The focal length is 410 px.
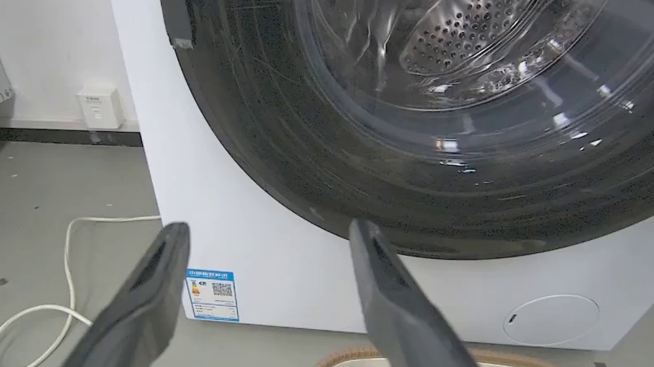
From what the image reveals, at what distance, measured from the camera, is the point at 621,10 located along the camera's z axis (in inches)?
14.16

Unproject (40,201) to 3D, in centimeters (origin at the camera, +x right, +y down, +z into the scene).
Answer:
(-63.5, 3.8, 82.5)

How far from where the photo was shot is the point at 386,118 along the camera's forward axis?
0.408m

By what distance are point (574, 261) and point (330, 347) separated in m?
0.324

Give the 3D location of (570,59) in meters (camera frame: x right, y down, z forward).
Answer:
(0.213, -0.109, 0.384)

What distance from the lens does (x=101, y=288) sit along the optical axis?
25.11 inches

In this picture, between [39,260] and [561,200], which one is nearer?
[561,200]

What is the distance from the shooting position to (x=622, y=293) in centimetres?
50.5

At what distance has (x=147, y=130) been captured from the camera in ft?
1.266

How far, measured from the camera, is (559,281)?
1.625 ft

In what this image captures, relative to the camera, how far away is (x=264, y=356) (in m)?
0.556

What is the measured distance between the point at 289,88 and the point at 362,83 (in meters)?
0.078

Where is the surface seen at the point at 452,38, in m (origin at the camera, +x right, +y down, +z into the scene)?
(0.110, -0.129, 0.382)

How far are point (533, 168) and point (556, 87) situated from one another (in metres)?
0.081

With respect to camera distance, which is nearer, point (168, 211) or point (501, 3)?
point (501, 3)

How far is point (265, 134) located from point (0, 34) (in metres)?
0.916

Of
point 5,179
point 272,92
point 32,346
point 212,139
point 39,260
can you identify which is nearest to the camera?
point 272,92

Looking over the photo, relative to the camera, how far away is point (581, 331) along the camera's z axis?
0.552m

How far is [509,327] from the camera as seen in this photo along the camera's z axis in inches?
21.60

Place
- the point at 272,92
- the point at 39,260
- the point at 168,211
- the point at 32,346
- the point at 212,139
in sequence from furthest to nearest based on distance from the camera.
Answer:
1. the point at 39,260
2. the point at 32,346
3. the point at 168,211
4. the point at 212,139
5. the point at 272,92

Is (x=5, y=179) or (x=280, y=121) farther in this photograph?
(x=5, y=179)

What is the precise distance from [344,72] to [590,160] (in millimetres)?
222

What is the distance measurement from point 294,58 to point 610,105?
0.267m
